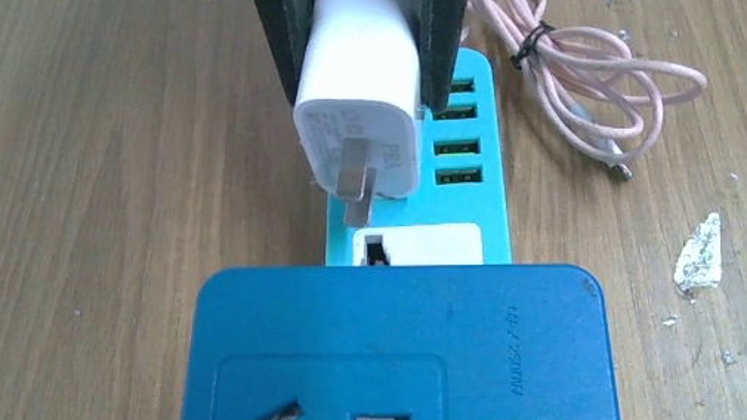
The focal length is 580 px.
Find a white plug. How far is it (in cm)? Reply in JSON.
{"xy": [358, 90], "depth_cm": 12.0}
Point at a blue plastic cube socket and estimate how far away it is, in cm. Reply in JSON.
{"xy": [485, 366], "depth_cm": 7.9}
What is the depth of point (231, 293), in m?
0.085
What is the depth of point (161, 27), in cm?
23.4
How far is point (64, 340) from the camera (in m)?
0.184
